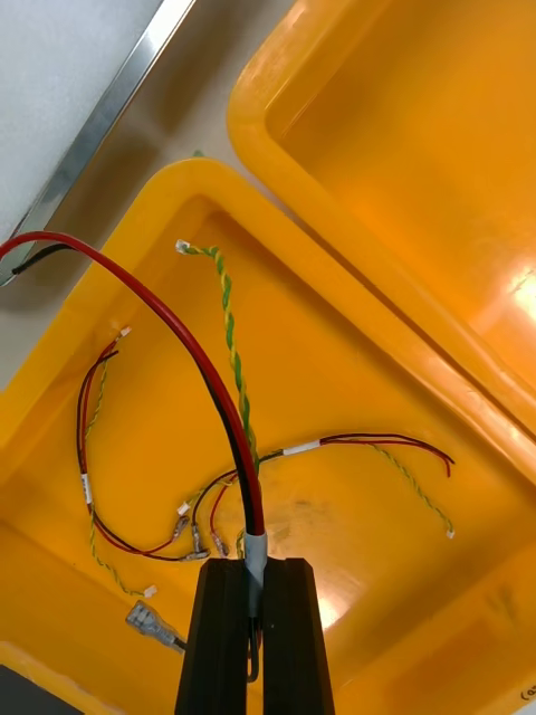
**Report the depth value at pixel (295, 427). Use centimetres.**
Somewhere near 27.9 cm.

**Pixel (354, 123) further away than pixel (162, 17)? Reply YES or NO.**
YES

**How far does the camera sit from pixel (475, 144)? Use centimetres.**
I'd estimate 22.7 cm.

